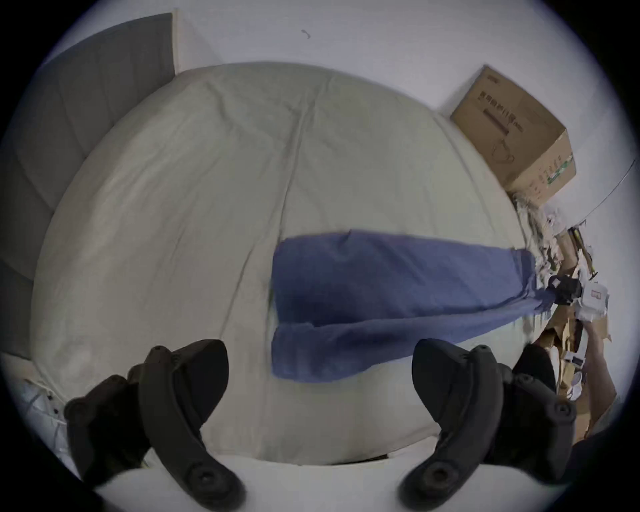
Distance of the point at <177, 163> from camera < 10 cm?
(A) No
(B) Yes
A

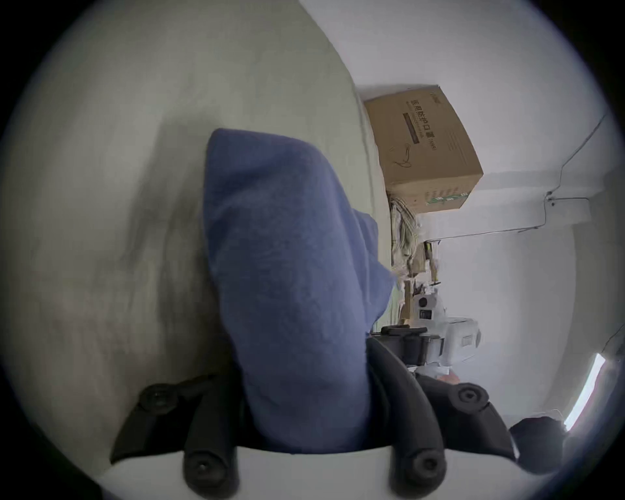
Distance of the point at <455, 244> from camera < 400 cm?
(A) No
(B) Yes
B

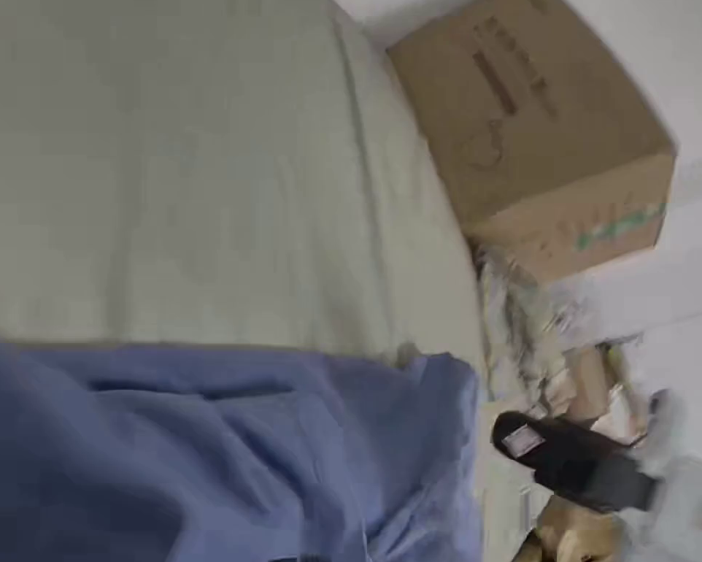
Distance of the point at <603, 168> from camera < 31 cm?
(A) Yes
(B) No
B

